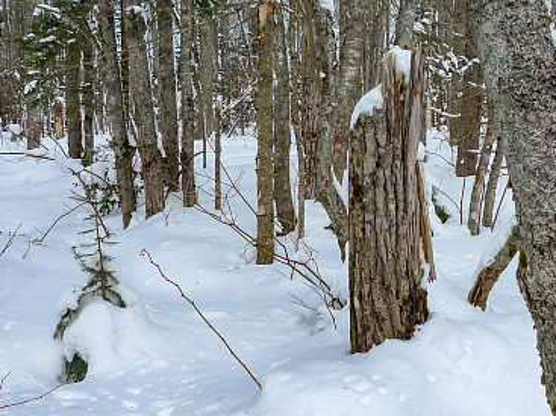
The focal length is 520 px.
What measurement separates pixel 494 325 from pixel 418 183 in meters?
0.95

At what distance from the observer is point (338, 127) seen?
5.46 metres

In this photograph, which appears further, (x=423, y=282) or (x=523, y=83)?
(x=423, y=282)

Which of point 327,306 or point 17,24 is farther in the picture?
point 17,24

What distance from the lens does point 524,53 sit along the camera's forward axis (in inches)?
50.5

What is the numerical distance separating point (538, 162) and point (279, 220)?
219 inches

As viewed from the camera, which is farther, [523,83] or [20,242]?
[20,242]

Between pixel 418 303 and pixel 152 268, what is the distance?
10.6 feet

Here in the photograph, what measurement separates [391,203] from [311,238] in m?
3.77

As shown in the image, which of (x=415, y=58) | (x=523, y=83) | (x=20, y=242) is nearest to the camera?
(x=523, y=83)

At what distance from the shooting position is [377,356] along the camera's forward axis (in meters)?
2.79

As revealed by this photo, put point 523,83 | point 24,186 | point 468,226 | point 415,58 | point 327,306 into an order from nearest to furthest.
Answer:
1. point 523,83
2. point 415,58
3. point 327,306
4. point 468,226
5. point 24,186

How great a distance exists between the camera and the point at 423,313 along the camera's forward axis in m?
2.94

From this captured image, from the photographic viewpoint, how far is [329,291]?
384 centimetres

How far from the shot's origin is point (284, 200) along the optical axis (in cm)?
687

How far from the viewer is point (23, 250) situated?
18.4 ft

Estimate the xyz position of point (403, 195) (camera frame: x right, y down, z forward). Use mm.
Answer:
(701, -69, 2826)

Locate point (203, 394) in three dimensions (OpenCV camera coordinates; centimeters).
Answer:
(-40, 104, 317)

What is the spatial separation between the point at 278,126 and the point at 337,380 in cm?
459

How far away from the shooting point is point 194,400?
3124 millimetres

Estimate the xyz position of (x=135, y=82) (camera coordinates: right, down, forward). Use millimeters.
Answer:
(-1743, -1591, 6696)

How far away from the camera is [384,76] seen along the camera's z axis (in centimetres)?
279

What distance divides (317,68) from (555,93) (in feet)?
12.0
